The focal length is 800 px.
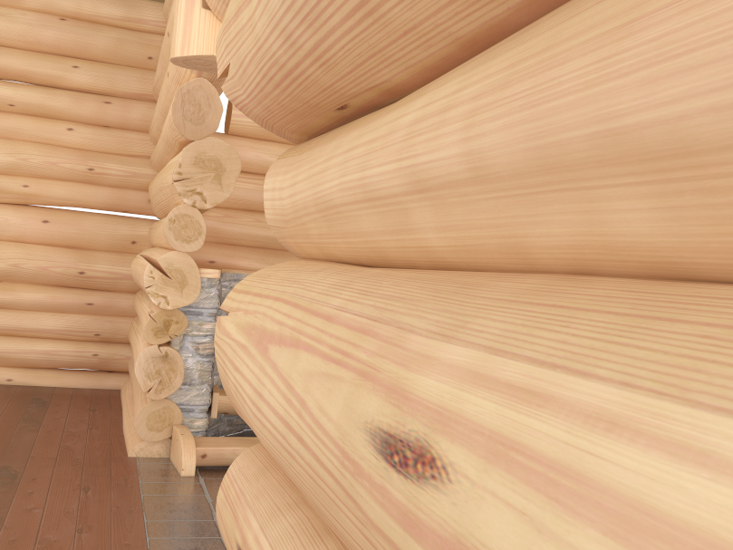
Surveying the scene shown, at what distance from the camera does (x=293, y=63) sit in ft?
5.39

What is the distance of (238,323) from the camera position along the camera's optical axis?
5.67 ft

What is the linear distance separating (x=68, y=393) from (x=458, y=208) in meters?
8.32

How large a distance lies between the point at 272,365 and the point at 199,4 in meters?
3.11

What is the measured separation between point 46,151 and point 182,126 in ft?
12.7

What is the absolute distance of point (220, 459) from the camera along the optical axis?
19.7 ft

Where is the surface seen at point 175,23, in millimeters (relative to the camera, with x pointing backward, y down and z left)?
(-4088, -1277, 969)

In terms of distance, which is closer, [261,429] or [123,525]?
[261,429]

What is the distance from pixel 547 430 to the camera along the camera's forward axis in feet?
1.82

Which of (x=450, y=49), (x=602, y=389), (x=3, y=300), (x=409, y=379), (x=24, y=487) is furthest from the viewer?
(x=3, y=300)

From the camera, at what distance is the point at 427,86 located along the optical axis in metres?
1.24

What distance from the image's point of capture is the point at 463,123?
3.16 ft

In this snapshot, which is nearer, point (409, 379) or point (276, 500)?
point (409, 379)

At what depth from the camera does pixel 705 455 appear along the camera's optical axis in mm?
425

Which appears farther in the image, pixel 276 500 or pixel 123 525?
pixel 123 525

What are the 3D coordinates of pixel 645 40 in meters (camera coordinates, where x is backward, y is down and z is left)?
(-0.64, -0.19, -0.22)

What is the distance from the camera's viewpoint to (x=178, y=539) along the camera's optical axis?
4509 mm

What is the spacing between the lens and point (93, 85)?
883 cm

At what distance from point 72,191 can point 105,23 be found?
6.22ft

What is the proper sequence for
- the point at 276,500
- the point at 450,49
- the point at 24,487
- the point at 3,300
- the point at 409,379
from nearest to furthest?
1. the point at 409,379
2. the point at 450,49
3. the point at 276,500
4. the point at 24,487
5. the point at 3,300

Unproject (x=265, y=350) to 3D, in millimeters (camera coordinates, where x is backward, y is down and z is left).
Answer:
(-1435, 135, 180)

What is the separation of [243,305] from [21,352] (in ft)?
25.8

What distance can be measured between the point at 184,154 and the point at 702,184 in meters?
5.48
